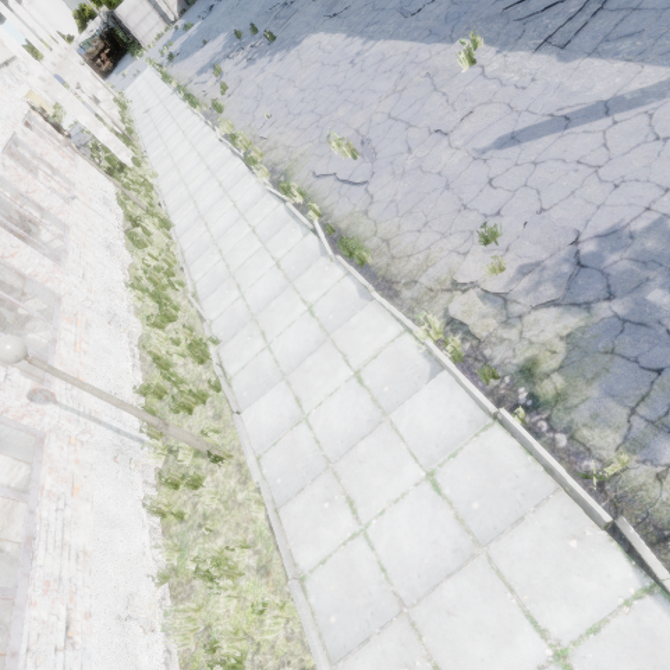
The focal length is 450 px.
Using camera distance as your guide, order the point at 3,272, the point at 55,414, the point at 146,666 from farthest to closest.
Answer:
the point at 3,272, the point at 55,414, the point at 146,666

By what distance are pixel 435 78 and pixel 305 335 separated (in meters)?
6.70

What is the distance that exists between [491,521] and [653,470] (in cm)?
153

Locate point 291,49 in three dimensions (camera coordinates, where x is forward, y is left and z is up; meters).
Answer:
(17.75, 1.62, 10.79)

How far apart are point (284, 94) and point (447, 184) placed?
9908 millimetres

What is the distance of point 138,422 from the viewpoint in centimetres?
869

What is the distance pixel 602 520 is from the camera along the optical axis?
3.74 meters

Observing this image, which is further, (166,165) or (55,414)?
(166,165)

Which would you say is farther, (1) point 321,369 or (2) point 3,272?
(2) point 3,272

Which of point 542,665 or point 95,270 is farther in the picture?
point 95,270

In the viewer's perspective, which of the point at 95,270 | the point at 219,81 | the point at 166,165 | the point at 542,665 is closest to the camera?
the point at 542,665

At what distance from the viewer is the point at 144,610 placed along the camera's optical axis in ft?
18.5

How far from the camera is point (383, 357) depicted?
21.0ft

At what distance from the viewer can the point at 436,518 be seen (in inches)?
184

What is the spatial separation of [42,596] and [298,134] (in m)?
11.8

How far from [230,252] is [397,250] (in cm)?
500

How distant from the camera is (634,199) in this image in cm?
556

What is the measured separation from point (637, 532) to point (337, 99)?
12.3 m

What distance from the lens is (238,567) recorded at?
226 inches

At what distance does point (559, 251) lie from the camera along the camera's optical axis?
5.73 meters

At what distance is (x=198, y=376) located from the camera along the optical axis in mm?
8842

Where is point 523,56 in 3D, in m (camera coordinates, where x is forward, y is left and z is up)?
(8.69, -3.55, 5.22)

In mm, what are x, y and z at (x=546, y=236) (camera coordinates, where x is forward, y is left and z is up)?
(5951, -2813, 1294)
